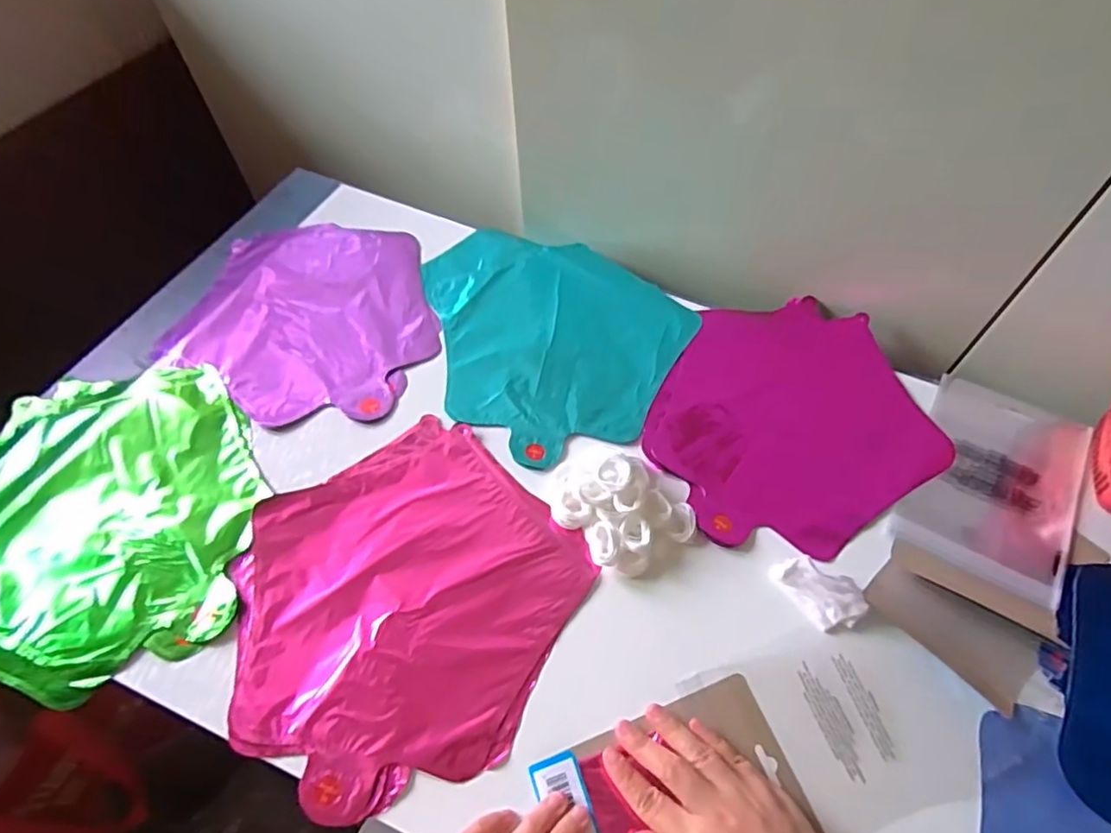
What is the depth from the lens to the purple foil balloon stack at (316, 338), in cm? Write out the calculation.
Edges: (158, 346), (442, 346)
Actual size parallel to the image plane ~ 25.5 cm
Size in pixels = 442 - 158 = 284 px
Focal length ~ 610 px
Depth = focal length * actual size / size in pixels = 610 * 25.5 / 284 = 54.8 cm
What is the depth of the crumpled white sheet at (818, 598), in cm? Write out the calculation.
Edges: (789, 558), (854, 625)
Actual size parallel to the image plane ~ 6.4 cm
Size in pixels = sqrt((854 - 789)**2 + (625 - 558)**2) = 93 px
Depth = focal length * actual size / size in pixels = 610 * 6.4 / 93 = 42.0 cm
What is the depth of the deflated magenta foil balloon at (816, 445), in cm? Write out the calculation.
Edges: (700, 312), (862, 529)
Actual size parallel to the image plane ~ 22.8 cm
Size in pixels = sqrt((862 - 700)**2 + (529 - 312)**2) = 271 px
Depth = focal length * actual size / size in pixels = 610 * 22.8 / 271 = 51.3 cm
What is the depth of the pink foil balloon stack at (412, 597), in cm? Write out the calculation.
Edges: (389, 442), (389, 806)
Actual size parallel to the image plane ~ 24.8 cm
Size in pixels = 806 - 442 = 364 px
Depth = focal length * actual size / size in pixels = 610 * 24.8 / 364 = 41.6 cm
